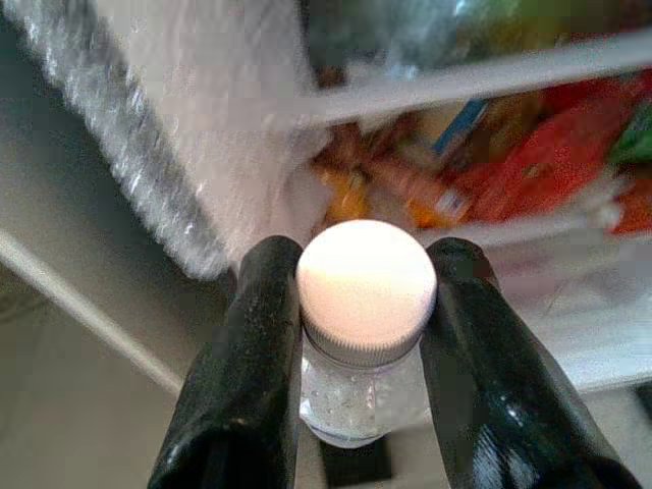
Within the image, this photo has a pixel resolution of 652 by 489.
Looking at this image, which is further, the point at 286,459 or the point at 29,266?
the point at 29,266

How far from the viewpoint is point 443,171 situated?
49.3 cm

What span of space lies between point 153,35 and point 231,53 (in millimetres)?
63

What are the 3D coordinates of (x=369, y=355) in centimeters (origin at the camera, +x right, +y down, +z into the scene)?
(0.8, 2.1, 8.0)

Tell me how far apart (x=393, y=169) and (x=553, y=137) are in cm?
17.7

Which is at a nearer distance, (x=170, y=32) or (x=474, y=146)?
(x=170, y=32)

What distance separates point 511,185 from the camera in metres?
0.481

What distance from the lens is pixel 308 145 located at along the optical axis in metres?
0.351

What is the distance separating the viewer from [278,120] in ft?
0.951

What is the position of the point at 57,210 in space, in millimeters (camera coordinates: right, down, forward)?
(-206, -25, 313)

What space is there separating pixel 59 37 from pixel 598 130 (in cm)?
49.3

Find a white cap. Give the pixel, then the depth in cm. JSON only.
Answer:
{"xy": [366, 291], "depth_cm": 8.3}

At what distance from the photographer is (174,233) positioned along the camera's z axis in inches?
9.21

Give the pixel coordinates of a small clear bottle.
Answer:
[366,392]

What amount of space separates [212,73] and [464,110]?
1.155 feet

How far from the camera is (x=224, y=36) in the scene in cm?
21.3

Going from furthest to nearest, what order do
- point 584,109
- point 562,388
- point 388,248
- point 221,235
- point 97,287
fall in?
point 584,109 → point 97,287 → point 221,235 → point 388,248 → point 562,388

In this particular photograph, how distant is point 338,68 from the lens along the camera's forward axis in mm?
412

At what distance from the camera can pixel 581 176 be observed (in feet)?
1.506
